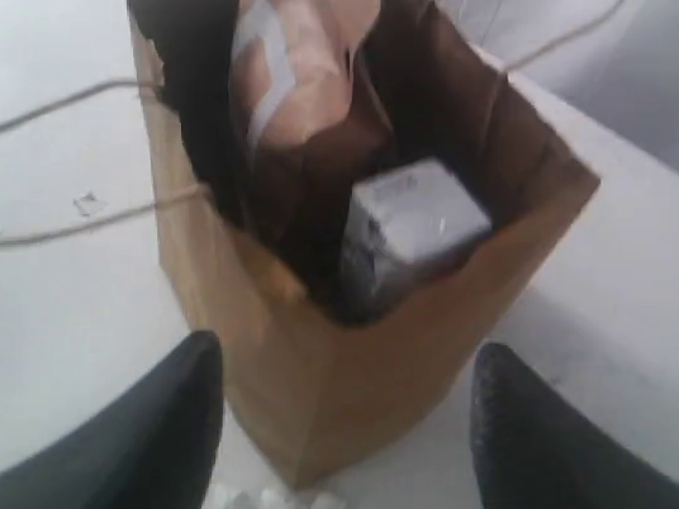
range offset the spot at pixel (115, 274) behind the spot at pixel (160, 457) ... 424 mm
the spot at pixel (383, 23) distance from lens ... 366 mm
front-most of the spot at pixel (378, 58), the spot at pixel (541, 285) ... the spot at pixel (378, 58)
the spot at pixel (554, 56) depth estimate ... 706 mm
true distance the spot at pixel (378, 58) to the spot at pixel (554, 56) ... 413 mm
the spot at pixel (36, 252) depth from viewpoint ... 515 mm
